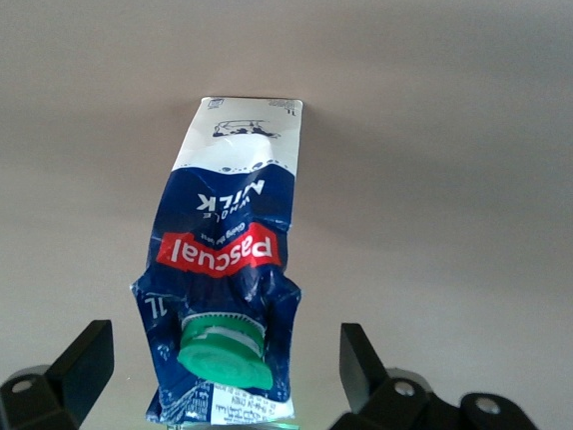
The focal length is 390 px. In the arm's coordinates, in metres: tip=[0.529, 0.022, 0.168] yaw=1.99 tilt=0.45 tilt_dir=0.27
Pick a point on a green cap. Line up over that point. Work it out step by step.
Green cap: at (221, 344)
Spot straight below the gripper: (230, 332)
Offset right in the image ≈ 0.001 m
Offset up in the image ≈ 0.028 m, ignoring height (the point only appears below the landing spot because of the viewpoint)
Image right, in the arm's axes = (cos(yaw), sin(yaw)) = (cos(1.99), sin(1.99)) = (-0.407, 0.913)
Image up, in the arm's axes = (-sin(yaw), cos(yaw)) = (-0.913, -0.407)
Move = offset right × image right + offset up × image up = 0.001 × (-0.407, 0.913) + 0.028 × (-0.913, -0.407) = (-0.026, -0.010) m
New position = tip + move = (0.529, 0.022) + (-0.026, -0.010) = (0.503, 0.012) m
Length of the move = √((-0.026)² + (-0.010)²) = 0.028 m
Lined up before the move (within 0.02 m)? 0.028 ≥ 0.02, so no
